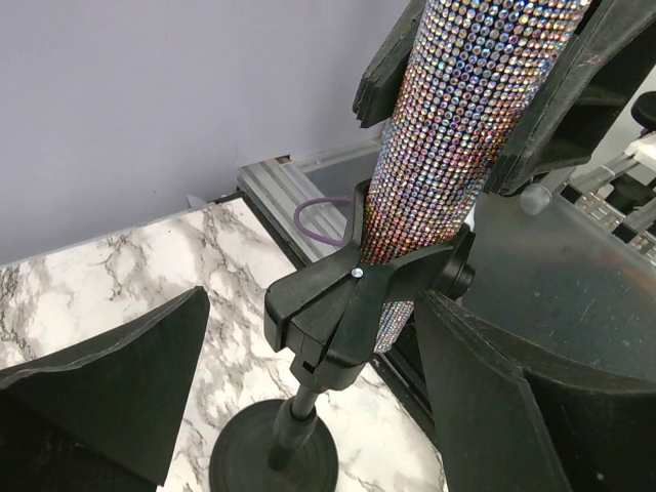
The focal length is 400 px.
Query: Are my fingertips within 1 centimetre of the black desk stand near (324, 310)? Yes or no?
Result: No.
